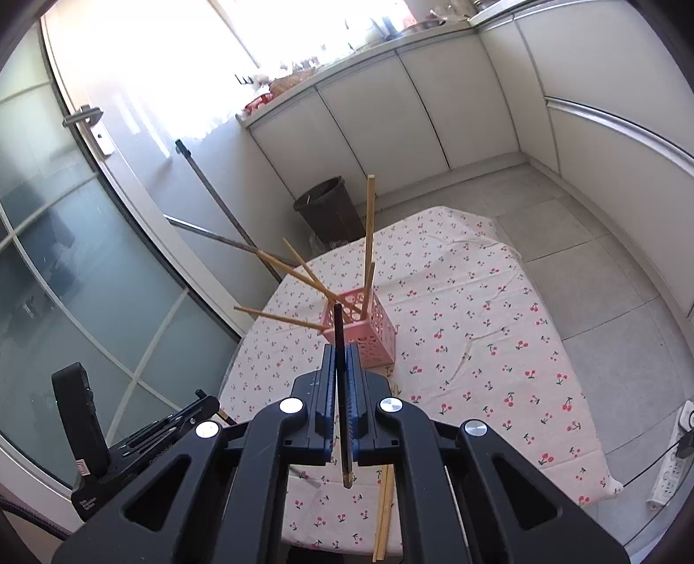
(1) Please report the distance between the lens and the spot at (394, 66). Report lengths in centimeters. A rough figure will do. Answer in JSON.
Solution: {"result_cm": 88}
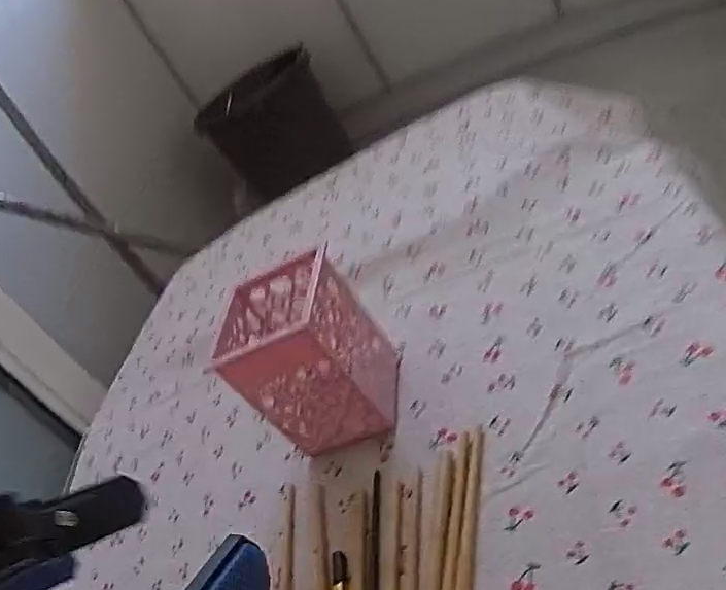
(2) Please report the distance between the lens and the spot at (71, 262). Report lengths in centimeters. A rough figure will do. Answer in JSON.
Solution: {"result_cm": 90}
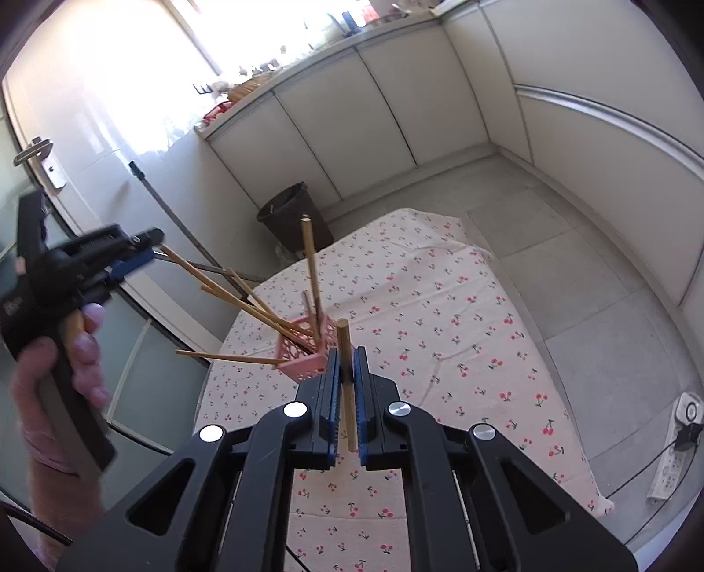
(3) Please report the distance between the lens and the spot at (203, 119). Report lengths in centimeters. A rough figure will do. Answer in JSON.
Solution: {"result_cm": 102}
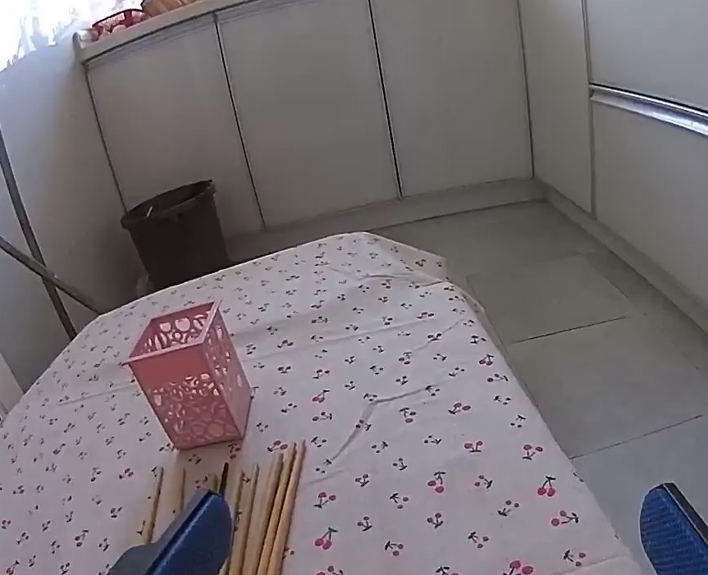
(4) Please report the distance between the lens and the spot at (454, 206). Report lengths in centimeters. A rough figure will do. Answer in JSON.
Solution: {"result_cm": 147}
